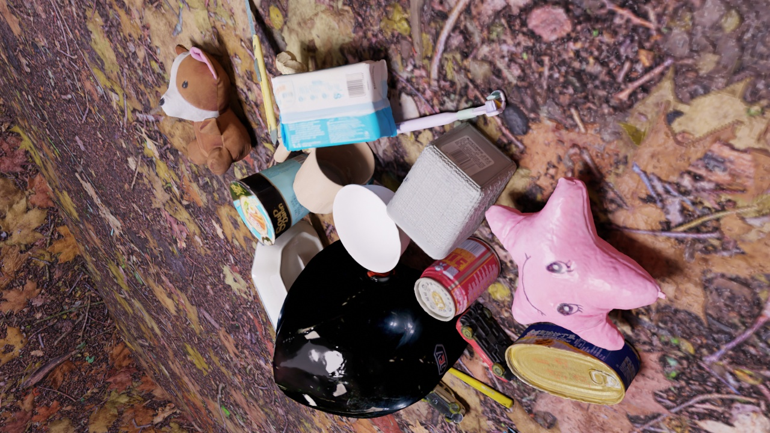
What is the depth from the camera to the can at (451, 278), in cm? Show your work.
Edge pixels: (424, 310), (490, 246)
Actual span across the view ≈ 11.2 cm
Span in the image = √((490 - 424)² + (310 - 246)²) = 92 px
Focal length ≈ 550 px
Distance = focal length · actual span / span in the image = 550 · 11.2 / 92 = 67.0 cm
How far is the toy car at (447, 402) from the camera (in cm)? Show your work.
Edge pixels: (431, 391), (462, 419)
Actual span across the view ≈ 6.8 cm
Span in the image = √((462 - 431)² + (419 - 391)²) = 42 px
Distance = focal length · actual span / span in the image = 550 · 6.8 / 42 = 89.0 cm
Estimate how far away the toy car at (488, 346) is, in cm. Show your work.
Edge pixels: (460, 315), (514, 377)
Actual span across the view ≈ 10.8 cm
Span in the image = √((514 - 460)² + (377 - 315)²) = 82 px
Distance = focal length · actual span / span in the image = 550 · 10.8 / 82 = 72.4 cm
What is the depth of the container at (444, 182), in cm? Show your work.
Edge pixels: (491, 141), (407, 236)
Actual span across the view ≈ 13.8 cm
Span in the image = √((491 - 407)² + (236 - 141)²) = 127 px
Distance = focal length · actual span / span in the image = 550 · 13.8 / 127 = 59.8 cm
